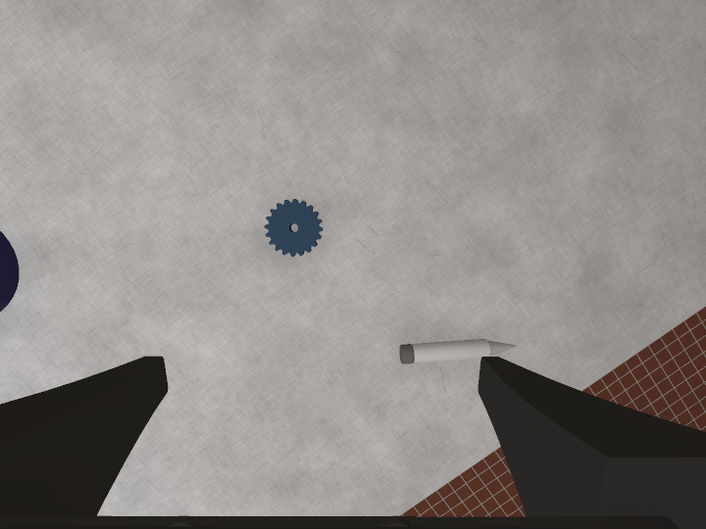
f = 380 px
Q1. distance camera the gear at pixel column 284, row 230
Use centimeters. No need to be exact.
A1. The gear at pixel column 284, row 230 sits about 33 centimeters away.

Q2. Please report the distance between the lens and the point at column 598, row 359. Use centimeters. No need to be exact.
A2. I'd say 37 centimeters.

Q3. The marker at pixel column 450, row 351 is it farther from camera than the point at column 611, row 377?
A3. no

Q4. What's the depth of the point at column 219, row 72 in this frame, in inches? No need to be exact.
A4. The point at column 219, row 72 sits about 13 inches away.

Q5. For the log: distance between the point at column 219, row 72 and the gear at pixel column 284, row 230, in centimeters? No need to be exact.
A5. They're about 15 centimeters apart.

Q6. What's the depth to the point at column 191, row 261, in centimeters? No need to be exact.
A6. I'd say 34 centimeters.

